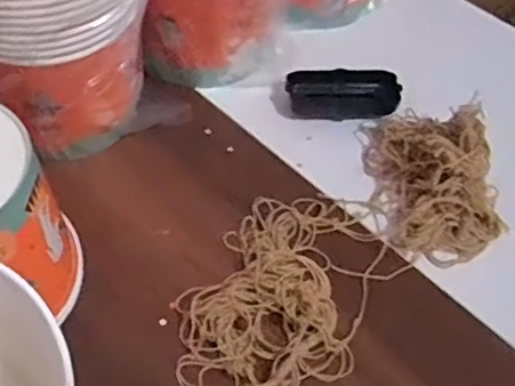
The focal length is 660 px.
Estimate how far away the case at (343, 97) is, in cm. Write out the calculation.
Endpoints: (285, 90), (402, 90)
Actual size ~ 11.8 cm
Size in the image = 402 - 285 = 117 px
Depth = focal length * actual size / size in the image = 660 * 11.8 / 117 = 66.6 cm
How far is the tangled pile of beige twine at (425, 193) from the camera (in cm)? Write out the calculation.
Endpoints: (412, 113), (444, 267)
Actual size ~ 13.9 cm
Size in the image = sqrt((444 - 412)**2 + (267 - 113)**2) = 157 px
Depth = focal length * actual size / size in the image = 660 * 13.9 / 157 = 58.4 cm
